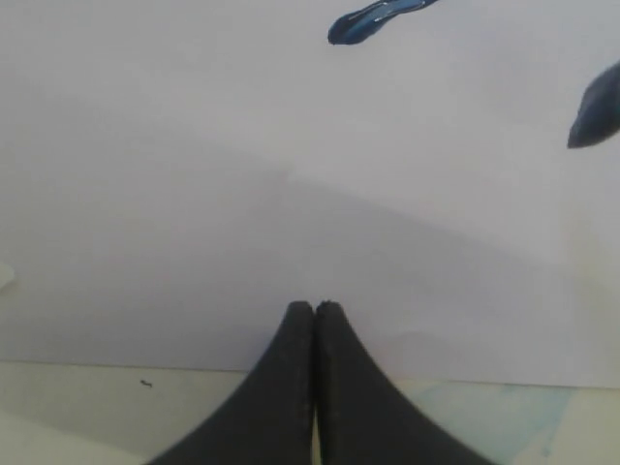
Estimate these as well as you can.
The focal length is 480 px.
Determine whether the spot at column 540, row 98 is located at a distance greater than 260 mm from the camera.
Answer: no
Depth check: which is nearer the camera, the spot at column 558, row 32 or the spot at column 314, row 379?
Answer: the spot at column 314, row 379
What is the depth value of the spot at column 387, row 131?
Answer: 160 mm
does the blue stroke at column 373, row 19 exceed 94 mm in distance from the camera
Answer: yes
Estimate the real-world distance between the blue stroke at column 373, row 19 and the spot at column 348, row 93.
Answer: 31 mm
